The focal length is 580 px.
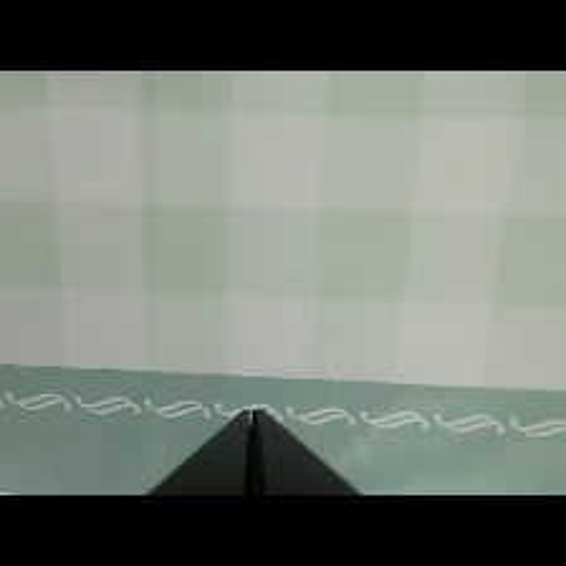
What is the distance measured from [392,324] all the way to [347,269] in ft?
0.118

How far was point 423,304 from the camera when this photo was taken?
27.9 centimetres

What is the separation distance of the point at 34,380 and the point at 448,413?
21.5 cm

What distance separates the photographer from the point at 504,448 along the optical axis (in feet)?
0.978

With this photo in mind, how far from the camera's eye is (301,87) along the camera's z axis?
0.831ft

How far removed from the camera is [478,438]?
29.7 centimetres

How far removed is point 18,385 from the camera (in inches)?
12.00

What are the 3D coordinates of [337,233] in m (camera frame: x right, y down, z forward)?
(0.043, -0.038, 0.271)

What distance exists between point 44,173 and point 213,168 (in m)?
0.079

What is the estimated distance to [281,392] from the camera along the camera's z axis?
29.7 cm

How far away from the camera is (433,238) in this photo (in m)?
0.269

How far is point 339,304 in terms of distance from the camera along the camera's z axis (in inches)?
11.03

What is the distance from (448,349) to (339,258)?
0.234 ft

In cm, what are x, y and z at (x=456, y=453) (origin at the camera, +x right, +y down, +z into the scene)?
(10.9, 7.2, 30.0)

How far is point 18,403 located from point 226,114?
183mm

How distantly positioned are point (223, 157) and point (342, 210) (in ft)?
0.196

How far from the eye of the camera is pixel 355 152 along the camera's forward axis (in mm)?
260

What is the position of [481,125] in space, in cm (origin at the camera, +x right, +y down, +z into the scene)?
(10.3, -8.3, 25.3)
